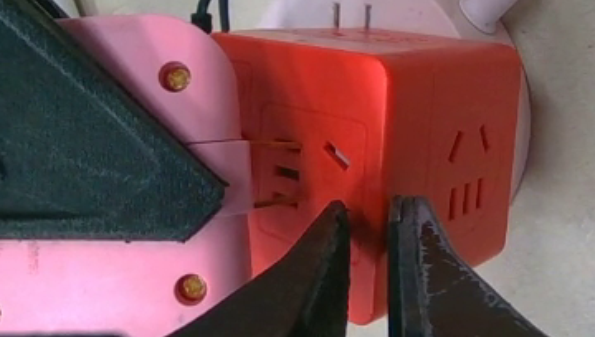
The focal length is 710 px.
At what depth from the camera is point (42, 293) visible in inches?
5.48

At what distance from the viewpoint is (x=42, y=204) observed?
0.131 meters

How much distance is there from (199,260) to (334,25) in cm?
10.5

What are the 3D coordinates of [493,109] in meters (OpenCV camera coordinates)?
(0.047, -0.014, 0.164)

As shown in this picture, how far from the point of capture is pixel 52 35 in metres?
0.126

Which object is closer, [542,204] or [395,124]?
[395,124]

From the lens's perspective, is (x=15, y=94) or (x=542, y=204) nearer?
(x=15, y=94)

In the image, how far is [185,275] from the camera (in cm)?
14.0

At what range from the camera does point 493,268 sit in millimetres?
231

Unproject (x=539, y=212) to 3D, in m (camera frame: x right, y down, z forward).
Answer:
(0.076, 0.014, 0.215)

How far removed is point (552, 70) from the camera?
20.4cm

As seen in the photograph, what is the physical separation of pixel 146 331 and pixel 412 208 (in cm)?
5.4

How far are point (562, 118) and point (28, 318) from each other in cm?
14.8

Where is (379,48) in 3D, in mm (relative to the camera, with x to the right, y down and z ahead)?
(18, -26, 150)

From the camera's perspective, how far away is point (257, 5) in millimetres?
289

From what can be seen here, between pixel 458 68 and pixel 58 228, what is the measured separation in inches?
3.28

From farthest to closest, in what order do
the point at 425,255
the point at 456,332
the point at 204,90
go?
the point at 204,90 > the point at 425,255 > the point at 456,332

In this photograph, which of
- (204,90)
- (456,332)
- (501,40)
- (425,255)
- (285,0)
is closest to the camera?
(456,332)

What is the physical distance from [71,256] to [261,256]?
44 mm

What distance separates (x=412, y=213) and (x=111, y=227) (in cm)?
5.4

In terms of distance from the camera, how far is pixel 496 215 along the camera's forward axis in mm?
176

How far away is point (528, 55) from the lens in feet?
0.684

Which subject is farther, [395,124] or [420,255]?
[395,124]
